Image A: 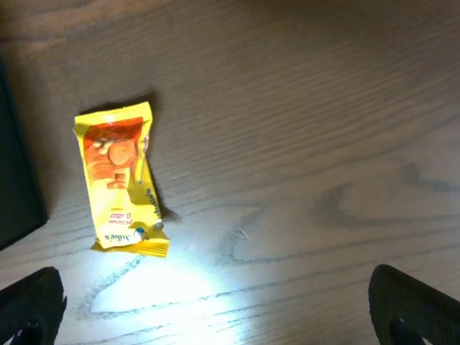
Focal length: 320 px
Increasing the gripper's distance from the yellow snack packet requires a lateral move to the right.
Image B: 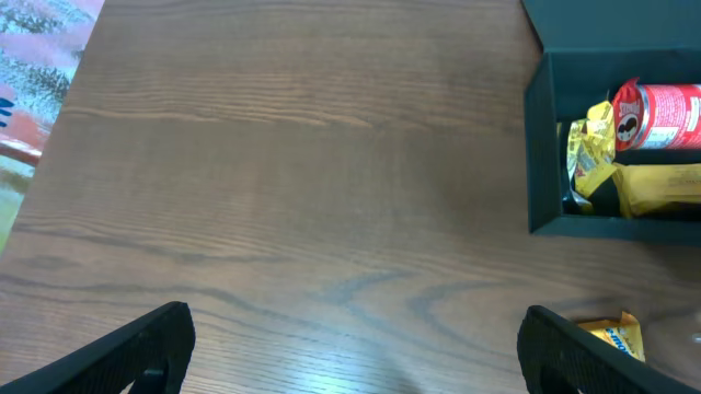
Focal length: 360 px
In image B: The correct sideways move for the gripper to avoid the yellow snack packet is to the left.
